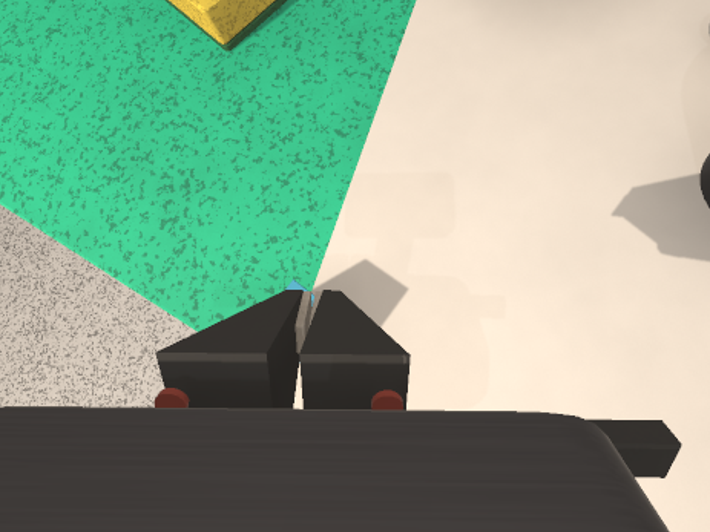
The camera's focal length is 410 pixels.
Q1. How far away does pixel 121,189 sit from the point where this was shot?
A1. approx. 27.5 centimeters

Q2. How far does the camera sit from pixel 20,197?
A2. approx. 28.8 centimeters

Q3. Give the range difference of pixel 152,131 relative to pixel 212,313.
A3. approx. 4.4 centimeters

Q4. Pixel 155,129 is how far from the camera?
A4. approx. 28.4 centimeters

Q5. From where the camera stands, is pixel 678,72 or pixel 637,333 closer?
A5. pixel 637,333

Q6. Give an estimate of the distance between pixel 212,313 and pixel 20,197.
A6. approx. 17.6 centimeters

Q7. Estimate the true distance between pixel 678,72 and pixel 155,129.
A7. approx. 33.1 centimeters

